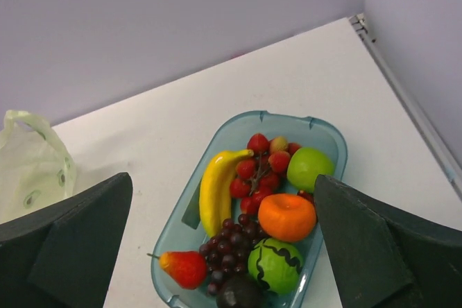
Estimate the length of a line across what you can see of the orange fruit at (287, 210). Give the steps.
Actual span ≈ 7.3 cm
Edges: (287, 193), (287, 241)
Apparent span = 241 - 193 = 48 px
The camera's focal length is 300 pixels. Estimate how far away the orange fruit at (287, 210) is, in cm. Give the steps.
Distance = focal length × actual span / apparent span = 300 × 7.3 / 48 = 45.6 cm
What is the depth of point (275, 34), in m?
0.807
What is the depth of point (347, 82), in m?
0.655
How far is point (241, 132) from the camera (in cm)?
59.1
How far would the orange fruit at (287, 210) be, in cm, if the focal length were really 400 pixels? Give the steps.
Distance = focal length × actual span / apparent span = 400 × 7.3 / 48 = 60.8 cm
